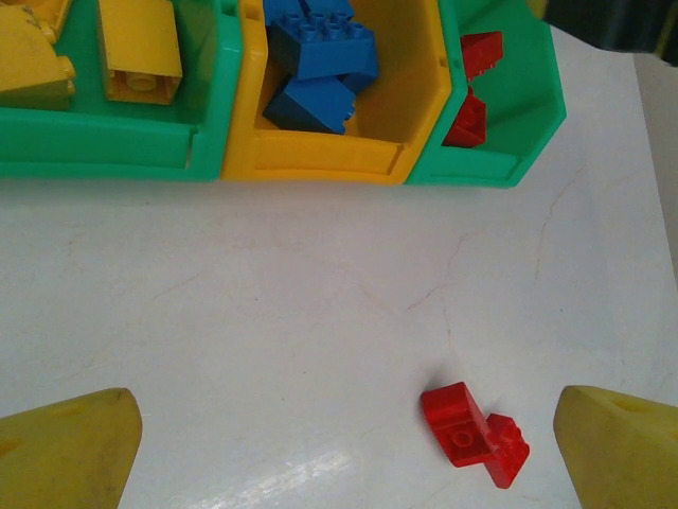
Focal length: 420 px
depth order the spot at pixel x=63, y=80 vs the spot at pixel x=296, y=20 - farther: spot at pixel x=296, y=20
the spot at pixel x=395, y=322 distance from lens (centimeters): 29.0
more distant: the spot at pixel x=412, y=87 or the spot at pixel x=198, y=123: spot at pixel x=412, y=87
